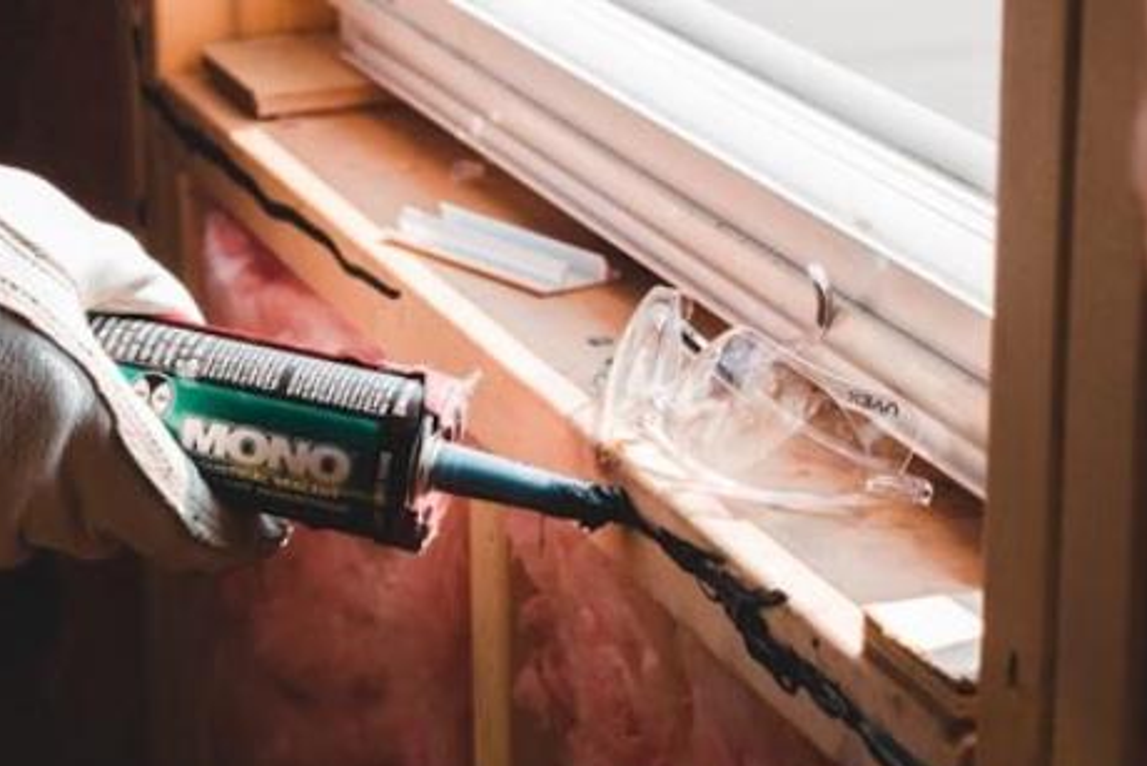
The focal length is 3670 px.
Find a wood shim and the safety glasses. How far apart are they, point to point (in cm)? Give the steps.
Wood shim: pixel (287, 76), depth ≈ 200.9 cm
Safety glasses: pixel (751, 417), depth ≈ 153.4 cm
Gap in the image plane ≈ 28.0 cm
Depth gap = 200.9 − 153.4 = 47.5 cm
Distance = √(gap in the image plane² + depth gap²) = √(28.0² + 47.5²) = 55.1 cm
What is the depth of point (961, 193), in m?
1.462
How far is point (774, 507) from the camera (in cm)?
147.9
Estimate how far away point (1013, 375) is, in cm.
125.4
